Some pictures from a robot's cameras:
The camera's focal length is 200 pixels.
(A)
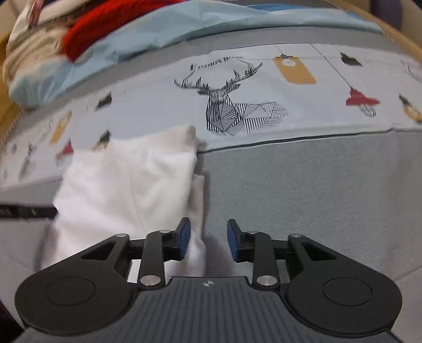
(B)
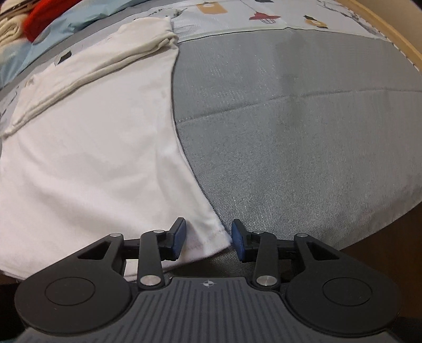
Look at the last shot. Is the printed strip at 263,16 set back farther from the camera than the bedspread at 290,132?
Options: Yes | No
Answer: Yes
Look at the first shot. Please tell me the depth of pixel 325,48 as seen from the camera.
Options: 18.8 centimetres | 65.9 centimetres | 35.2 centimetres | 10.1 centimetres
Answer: 35.2 centimetres
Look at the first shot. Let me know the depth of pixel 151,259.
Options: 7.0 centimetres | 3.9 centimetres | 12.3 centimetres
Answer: 7.0 centimetres
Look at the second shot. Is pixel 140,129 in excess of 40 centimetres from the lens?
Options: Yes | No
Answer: No
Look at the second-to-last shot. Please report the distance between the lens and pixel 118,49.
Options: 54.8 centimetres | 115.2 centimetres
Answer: 54.8 centimetres
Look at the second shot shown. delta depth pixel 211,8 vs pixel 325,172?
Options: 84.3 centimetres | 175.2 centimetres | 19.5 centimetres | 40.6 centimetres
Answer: 19.5 centimetres
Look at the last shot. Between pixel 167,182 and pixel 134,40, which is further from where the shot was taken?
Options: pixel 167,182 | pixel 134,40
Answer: pixel 134,40
